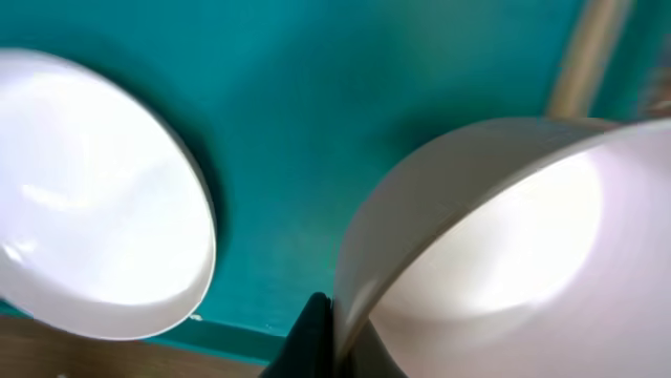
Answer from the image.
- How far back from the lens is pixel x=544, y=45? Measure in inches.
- About 6.4 in.
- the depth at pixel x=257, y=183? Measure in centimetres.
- About 20.1 cm.
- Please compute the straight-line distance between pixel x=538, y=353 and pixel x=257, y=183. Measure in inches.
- About 6.2 in.
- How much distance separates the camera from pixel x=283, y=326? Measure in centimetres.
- About 23.8 cm.
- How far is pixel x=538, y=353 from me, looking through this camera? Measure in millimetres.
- About 130 mm.
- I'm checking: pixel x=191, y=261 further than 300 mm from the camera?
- Nope.
